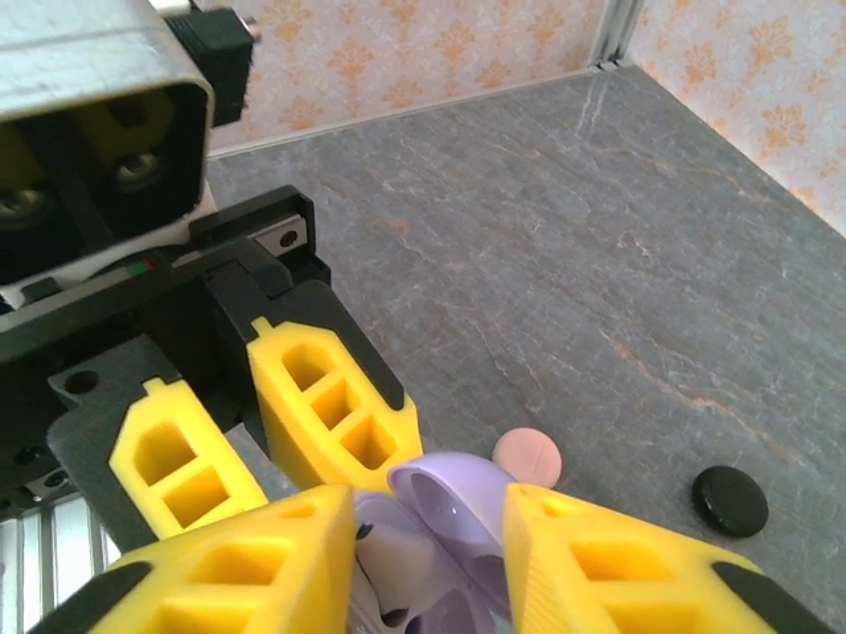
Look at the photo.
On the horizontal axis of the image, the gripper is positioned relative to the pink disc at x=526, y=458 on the left.
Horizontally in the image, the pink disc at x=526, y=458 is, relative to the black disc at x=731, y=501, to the left.
